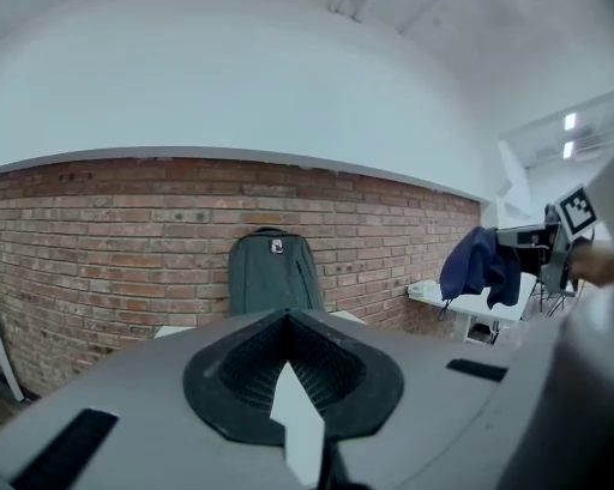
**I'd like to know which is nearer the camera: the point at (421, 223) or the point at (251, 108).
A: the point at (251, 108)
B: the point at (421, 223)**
A

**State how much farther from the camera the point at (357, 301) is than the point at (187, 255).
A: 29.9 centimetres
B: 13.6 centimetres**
A

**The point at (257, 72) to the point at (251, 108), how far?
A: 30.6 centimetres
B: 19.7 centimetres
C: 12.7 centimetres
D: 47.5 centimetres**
B

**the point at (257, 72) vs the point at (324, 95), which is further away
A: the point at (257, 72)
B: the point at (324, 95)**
B

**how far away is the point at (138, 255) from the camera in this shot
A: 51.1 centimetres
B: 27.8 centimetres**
A

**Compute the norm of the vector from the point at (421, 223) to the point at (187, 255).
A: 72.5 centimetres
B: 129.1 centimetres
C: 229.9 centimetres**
B

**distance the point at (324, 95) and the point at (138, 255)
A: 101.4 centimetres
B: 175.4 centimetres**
A

